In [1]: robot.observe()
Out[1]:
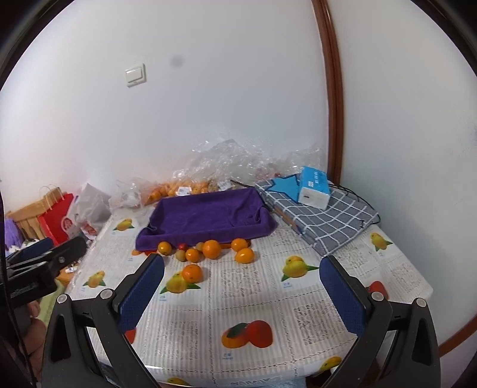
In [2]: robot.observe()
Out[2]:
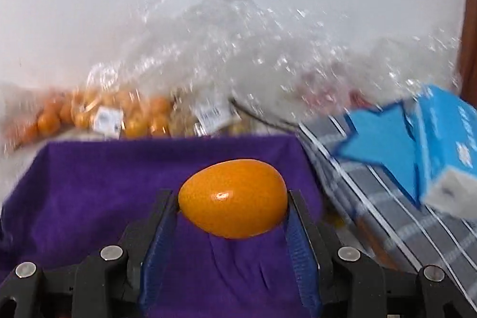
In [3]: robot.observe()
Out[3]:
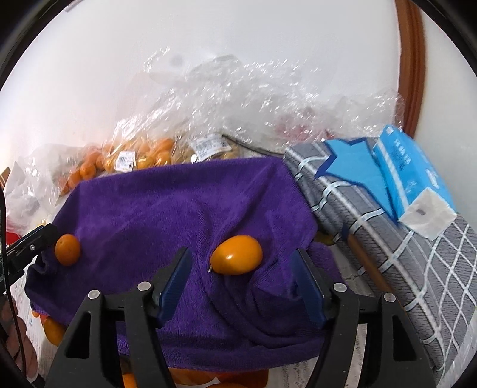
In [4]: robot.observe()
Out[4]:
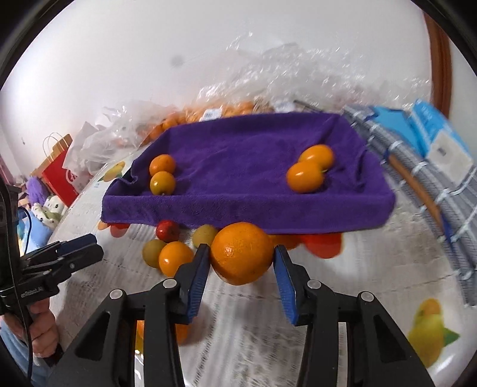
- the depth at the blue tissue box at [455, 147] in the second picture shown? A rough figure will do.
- It's 22 cm away.
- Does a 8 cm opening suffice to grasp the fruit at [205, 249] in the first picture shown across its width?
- yes
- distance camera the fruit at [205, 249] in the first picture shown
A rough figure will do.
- Maybe 39 cm.
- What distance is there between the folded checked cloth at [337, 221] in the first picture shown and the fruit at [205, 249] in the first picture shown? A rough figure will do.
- roughly 34 cm
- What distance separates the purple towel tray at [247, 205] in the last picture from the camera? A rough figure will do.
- It's 15 cm away.
